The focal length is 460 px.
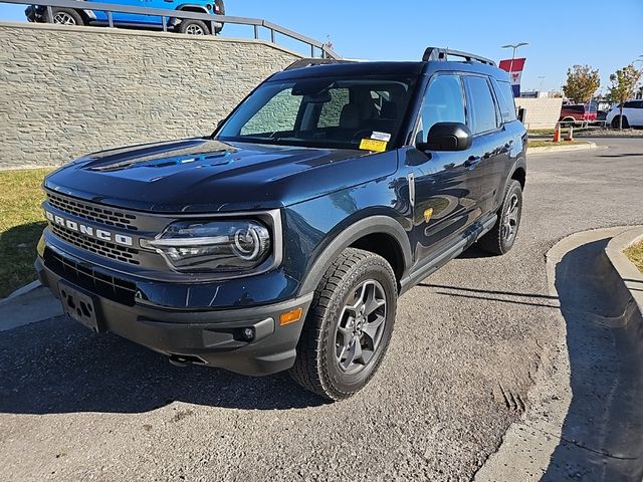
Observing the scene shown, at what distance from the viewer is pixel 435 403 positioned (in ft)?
8.79

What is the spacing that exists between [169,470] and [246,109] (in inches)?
111

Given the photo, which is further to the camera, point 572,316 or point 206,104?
point 206,104

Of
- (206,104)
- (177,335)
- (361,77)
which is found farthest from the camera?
(206,104)

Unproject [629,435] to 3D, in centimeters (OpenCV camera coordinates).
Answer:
(161, 101, 240)

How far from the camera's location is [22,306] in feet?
12.8

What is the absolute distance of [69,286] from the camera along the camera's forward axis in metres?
2.43

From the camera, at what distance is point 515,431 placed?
96.6 inches

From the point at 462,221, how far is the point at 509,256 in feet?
5.92

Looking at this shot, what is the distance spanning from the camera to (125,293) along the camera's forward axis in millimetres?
2236

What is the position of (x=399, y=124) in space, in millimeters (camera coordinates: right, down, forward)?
(528, -794, 3125)

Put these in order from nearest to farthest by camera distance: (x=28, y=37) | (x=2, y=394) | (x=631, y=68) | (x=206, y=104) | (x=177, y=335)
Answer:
1. (x=177, y=335)
2. (x=2, y=394)
3. (x=28, y=37)
4. (x=206, y=104)
5. (x=631, y=68)

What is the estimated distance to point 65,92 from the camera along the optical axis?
11.6 m

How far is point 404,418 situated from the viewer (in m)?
2.54

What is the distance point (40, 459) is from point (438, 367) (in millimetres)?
2306

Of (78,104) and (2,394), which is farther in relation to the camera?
(78,104)

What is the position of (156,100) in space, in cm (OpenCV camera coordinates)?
(-464, -394, 1293)

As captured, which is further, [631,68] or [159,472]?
[631,68]

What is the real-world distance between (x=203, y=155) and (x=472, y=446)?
2.25 metres

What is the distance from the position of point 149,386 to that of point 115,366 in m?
0.37

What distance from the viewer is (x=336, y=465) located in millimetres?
2213

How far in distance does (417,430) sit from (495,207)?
9.62ft

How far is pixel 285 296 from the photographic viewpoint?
2129 millimetres
